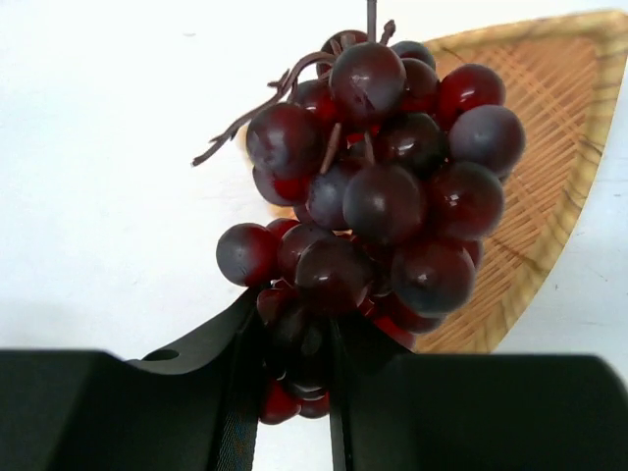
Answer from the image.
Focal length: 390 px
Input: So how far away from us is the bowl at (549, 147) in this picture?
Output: 21.5 centimeters
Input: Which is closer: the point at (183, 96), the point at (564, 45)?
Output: The point at (564, 45)
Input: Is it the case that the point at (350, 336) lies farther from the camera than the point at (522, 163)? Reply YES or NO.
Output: NO
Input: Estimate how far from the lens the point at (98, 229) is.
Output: 38.5 centimeters
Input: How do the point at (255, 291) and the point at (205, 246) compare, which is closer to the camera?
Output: The point at (255, 291)
